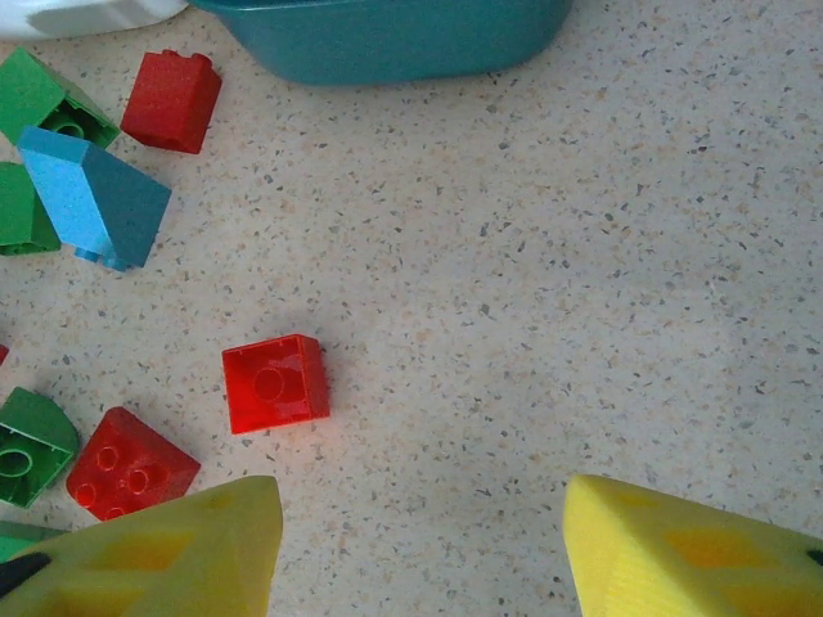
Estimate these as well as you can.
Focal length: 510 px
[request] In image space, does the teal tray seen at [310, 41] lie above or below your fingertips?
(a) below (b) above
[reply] b
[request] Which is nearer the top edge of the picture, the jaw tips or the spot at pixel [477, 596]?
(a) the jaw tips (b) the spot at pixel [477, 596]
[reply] a
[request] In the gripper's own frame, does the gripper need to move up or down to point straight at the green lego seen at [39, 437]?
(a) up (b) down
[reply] b
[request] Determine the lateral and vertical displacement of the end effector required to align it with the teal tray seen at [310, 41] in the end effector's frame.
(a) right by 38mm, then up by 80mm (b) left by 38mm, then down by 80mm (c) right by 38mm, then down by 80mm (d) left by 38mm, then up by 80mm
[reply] d
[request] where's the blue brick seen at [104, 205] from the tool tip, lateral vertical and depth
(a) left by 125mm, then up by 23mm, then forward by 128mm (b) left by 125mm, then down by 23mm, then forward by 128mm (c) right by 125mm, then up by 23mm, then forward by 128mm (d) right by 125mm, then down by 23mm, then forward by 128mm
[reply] a
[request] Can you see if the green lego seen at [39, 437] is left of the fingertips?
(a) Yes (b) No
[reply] a
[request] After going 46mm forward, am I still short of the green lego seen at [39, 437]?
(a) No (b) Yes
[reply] b
